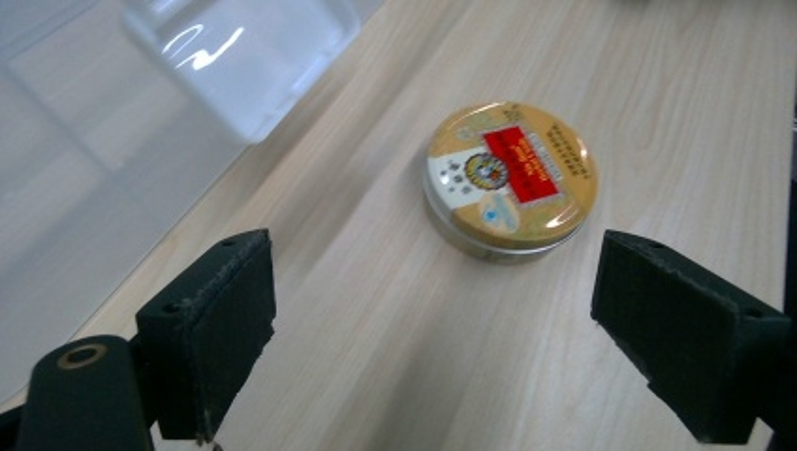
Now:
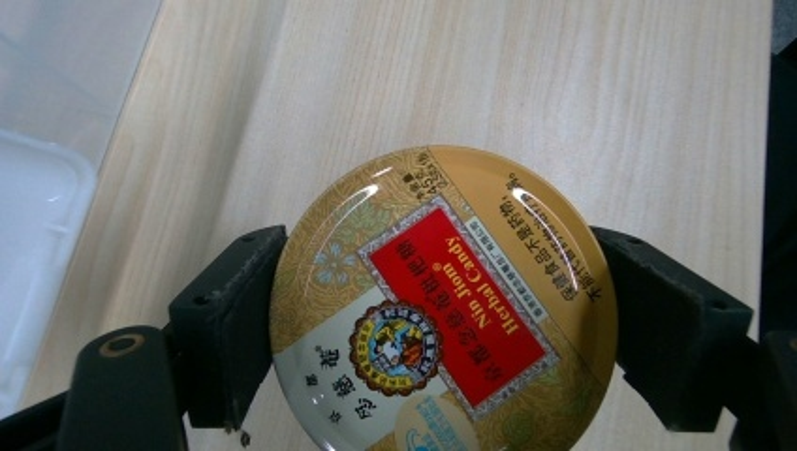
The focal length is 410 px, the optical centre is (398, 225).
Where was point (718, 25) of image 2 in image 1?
[752, 107]
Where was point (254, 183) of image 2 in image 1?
[403, 116]
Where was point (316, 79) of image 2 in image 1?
[459, 72]
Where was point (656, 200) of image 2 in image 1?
[697, 199]
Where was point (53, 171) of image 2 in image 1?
[336, 25]
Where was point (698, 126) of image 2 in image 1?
[733, 162]
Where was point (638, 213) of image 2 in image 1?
[681, 203]
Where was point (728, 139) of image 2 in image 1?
[758, 175]
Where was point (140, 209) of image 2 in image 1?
[323, 112]
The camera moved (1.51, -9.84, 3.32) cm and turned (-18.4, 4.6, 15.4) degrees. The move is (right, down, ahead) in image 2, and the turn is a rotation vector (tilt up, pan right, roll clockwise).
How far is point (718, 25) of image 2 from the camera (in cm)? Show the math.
Match in image 1: (752, 107)
Lens distortion: small
Corrected for the turn = (752, 107) rotated by (18.4, -4.6, -15.4) degrees = (694, -146)
Parallax in y = -146 - 25 = -171 px
Pixels from centre = -146 - 225 = -371 px
Depth = (focal length × move down - pixels from centre × move ahead) / parallax = (410 × (-9.84) - (-371) × 3.32) / (-171) = (-4034.4 - (-1231.72)) / (-171) = -2802.68 / (-171) = 16.4 cm
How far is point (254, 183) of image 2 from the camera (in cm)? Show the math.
Match in image 1: (403, 116)
Lens distortion: small
Corrected for the turn = (403, 116) rotated by (18.4, -4.6, -15.4) degrees = (315, -36)
Parallax in y = -36 - 183 = -219 px
Pixels from centre = -36 - 225 = -261 px
Depth = (focal length × move down - pixels from centre × move ahead) / parallax = (410 × (-9.84) - (-261) × 3.32) / (-219) = (-4034.4 - (-866.52)) / (-219) = -3167.88 / (-219) = 14.5 cm
